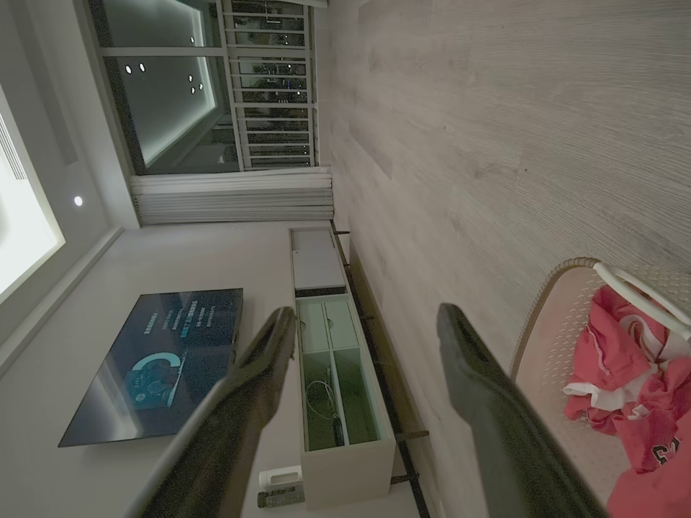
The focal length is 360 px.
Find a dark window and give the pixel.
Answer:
(169, 86)

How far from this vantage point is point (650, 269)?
384 mm

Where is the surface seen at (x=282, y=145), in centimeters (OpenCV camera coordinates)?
(-72.2, -130.7, 419.0)

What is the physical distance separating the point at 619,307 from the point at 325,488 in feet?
4.158

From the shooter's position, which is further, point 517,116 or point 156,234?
point 156,234

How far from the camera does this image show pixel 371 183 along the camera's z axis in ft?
7.049

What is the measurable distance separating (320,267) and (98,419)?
1409 millimetres

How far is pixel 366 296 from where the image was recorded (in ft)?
8.598

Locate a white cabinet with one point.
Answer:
(339,382)

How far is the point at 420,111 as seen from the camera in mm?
1273

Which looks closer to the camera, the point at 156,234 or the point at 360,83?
the point at 360,83

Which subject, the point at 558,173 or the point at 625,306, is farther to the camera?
the point at 558,173

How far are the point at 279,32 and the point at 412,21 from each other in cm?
310.6

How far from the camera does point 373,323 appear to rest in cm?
241.4

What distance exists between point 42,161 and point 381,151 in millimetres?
3014

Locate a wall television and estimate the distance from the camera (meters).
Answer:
(155, 360), 2.063 meters

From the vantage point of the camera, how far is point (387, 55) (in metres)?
1.630

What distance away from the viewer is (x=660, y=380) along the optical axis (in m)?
0.375

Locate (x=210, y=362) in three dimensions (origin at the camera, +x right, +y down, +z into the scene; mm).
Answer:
(-750, 584, 2041)

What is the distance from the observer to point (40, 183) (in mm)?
3025
